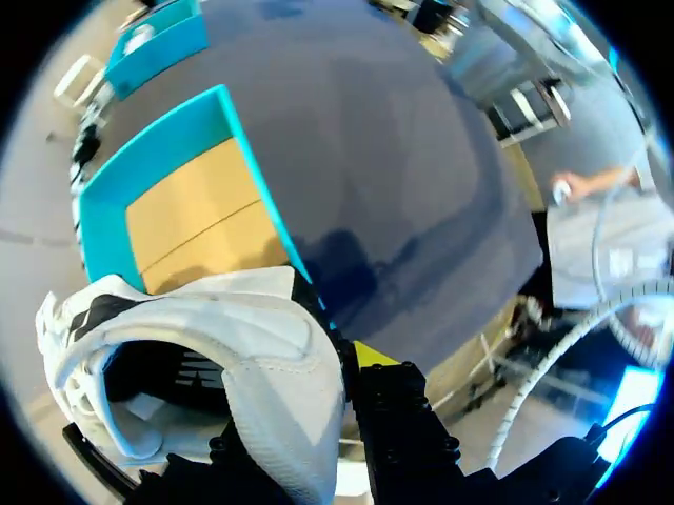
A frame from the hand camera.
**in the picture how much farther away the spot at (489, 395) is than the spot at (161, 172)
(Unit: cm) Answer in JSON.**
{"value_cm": 97.6}

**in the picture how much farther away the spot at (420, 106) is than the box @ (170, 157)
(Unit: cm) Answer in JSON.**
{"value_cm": 13.8}

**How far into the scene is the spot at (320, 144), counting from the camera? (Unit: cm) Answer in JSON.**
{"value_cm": 37.1}

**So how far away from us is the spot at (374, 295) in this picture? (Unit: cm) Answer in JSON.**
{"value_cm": 37.8}

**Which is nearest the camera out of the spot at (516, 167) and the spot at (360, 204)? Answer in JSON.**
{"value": "spot at (360, 204)"}

